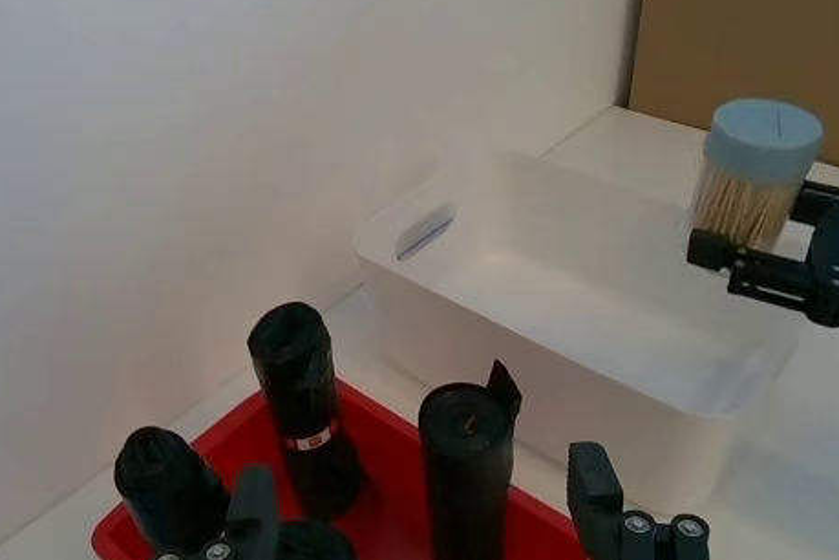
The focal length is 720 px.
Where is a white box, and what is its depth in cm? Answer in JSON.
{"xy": [521, 260], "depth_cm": 67.7}
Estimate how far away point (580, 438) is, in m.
0.466
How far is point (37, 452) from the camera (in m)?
0.486
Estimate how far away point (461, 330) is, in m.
0.493
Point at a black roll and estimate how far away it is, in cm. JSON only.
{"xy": [465, 420], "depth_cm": 34.2}
